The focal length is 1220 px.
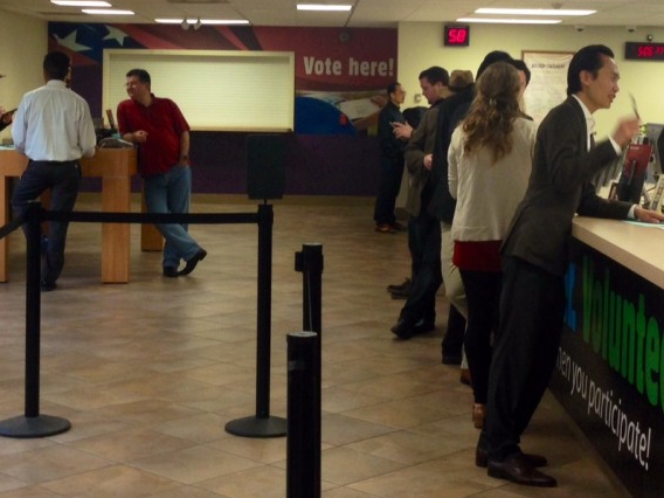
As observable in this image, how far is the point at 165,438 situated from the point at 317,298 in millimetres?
1110

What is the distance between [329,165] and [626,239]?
13173mm

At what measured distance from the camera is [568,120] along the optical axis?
4346 mm

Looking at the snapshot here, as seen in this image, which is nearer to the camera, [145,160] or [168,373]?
[168,373]

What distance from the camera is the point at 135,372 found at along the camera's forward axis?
629 centimetres

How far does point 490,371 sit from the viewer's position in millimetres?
4561

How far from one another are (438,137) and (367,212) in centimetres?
1022

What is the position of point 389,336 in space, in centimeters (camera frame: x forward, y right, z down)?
(741, 35, 53)

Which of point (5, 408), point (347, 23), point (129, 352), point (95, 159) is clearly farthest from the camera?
point (347, 23)

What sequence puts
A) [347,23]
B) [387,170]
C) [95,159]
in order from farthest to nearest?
[347,23]
[387,170]
[95,159]

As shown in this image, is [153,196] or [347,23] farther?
[347,23]

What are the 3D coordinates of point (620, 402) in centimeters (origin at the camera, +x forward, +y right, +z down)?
(436, 103, 55)

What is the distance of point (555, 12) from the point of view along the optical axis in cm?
1352

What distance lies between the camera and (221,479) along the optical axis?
14.7 ft

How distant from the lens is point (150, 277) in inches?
388

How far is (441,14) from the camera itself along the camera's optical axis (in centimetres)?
1417

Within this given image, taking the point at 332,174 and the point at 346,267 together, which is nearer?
the point at 346,267

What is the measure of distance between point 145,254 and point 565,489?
736 cm

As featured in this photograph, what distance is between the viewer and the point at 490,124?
187 inches

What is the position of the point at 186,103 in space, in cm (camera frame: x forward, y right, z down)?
(1743, -208, -208)

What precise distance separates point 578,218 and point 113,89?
43.2ft

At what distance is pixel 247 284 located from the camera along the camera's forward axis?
956cm

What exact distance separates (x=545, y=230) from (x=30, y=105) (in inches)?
210
